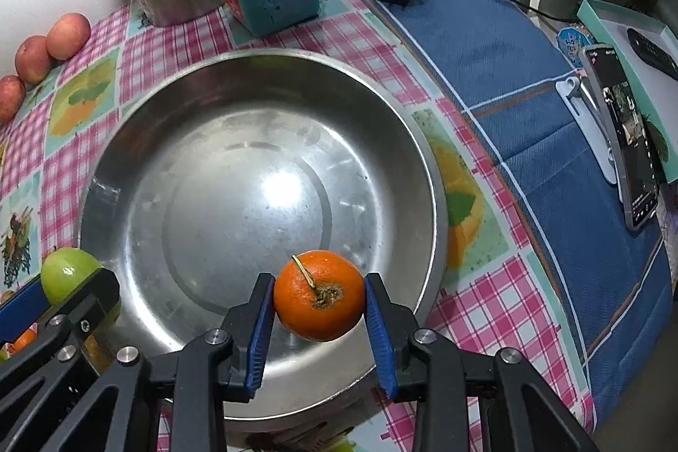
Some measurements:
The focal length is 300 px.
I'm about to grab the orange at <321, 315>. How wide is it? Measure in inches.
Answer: Roughly 1.3 in
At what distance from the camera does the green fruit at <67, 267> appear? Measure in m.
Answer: Roughly 0.103 m
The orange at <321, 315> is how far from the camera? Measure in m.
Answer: Roughly 0.094 m
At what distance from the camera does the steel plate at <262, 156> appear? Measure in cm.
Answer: Roughly 19.1 cm
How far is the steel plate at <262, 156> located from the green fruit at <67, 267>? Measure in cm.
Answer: Roughly 13.8 cm
